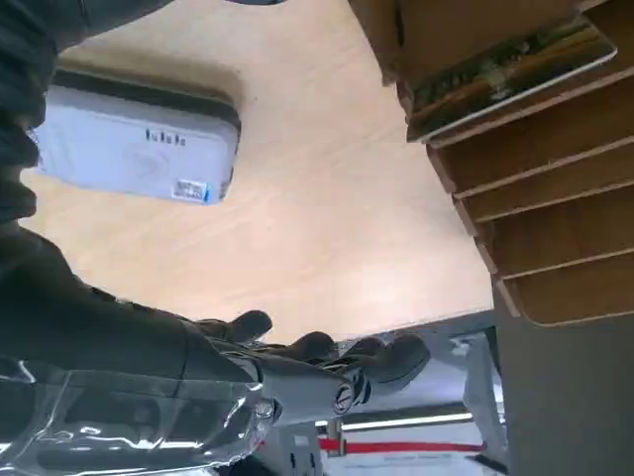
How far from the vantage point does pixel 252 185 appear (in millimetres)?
345

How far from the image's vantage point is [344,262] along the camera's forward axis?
0.477m

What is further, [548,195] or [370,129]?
[370,129]

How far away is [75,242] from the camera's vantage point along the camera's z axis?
41.3cm

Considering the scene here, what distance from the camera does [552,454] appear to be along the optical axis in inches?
11.21

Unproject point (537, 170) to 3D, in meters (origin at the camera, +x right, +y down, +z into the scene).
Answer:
(0.085, -0.026, 0.163)

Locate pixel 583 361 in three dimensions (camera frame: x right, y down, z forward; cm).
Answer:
(19.6, 9.0, 30.7)

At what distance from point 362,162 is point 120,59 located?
0.561ft

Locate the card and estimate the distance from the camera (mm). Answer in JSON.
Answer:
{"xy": [506, 71], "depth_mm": 124}

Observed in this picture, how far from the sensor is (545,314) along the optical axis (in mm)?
207

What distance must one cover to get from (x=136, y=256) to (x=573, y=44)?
0.424 metres

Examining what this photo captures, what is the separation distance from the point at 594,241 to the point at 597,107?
0.060 m

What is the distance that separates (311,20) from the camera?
0.221 meters

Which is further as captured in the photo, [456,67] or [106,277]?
[106,277]

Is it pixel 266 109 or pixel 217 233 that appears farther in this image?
pixel 217 233

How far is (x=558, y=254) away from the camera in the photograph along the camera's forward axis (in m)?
0.192

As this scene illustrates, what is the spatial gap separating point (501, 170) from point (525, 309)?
82 mm

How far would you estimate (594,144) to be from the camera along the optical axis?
15.4cm
